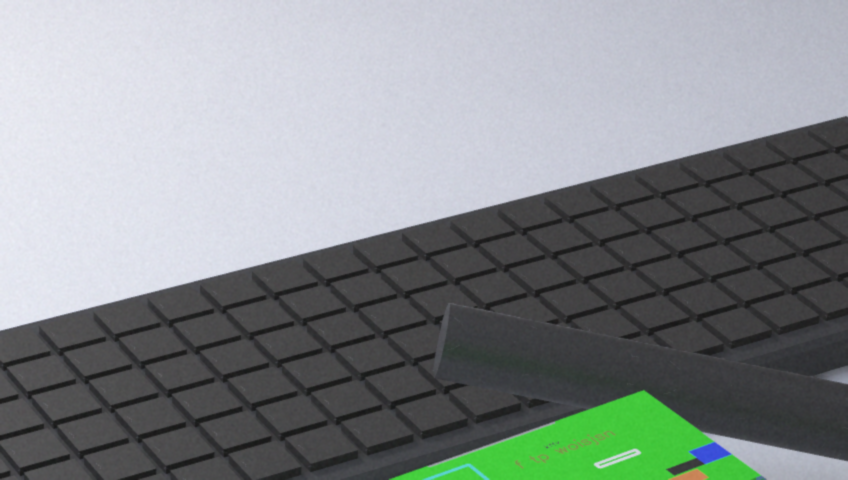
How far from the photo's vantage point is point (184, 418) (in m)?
0.878

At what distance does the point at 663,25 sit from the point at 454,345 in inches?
15.44

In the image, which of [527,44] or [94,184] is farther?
[527,44]

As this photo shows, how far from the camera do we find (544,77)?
3.706ft

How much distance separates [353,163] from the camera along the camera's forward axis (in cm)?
106.1

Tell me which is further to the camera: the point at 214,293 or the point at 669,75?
the point at 669,75

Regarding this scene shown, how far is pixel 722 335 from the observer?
926mm

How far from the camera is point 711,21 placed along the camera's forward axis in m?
1.181

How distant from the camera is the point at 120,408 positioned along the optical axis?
0.877 meters

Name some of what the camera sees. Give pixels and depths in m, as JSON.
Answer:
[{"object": "keyboard", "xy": [376, 306], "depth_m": 0.935}]

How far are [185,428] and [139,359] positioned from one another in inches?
1.69

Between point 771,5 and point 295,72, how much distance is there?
0.208 m

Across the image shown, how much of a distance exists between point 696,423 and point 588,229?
0.570 ft

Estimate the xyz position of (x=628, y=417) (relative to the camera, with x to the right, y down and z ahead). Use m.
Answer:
(0.040, 0.035, 0.574)

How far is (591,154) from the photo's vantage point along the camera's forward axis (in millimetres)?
1072

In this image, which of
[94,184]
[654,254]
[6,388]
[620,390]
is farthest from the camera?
[94,184]

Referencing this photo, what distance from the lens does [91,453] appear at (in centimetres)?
85.8

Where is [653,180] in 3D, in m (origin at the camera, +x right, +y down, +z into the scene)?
(0.081, -0.021, 1.018)
